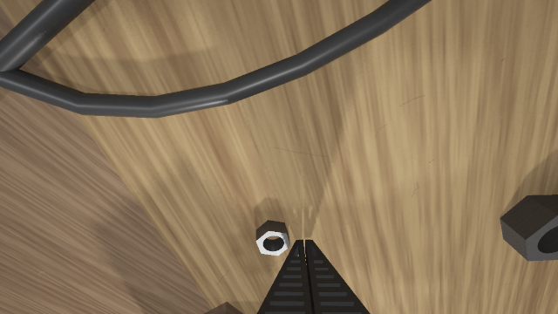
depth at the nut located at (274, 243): 116 mm
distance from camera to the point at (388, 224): 119 mm
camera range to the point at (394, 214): 117 mm
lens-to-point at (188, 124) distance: 91 mm
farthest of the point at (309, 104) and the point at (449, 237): the point at (449, 237)
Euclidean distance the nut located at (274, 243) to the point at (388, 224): 52 mm
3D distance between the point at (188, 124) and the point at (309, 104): 41 mm
